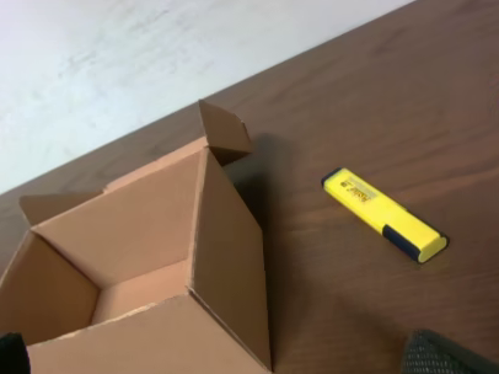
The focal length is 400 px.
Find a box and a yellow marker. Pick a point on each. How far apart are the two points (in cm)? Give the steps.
Box: pixel (130, 292), depth: about 39.3 cm
Yellow marker: pixel (414, 236), depth: about 25.2 cm
Offset in the image plane: about 21.7 cm
Depth offset = 39.3 - 25.2 = 14.1 cm
Distance = sqrt(offset in the image plane^2 + depth offset^2) = sqrt(21.7^2 + 14.1^2) = 25.9 cm
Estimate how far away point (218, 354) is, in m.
0.234
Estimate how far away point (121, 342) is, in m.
0.226
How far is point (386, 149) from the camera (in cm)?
34.4
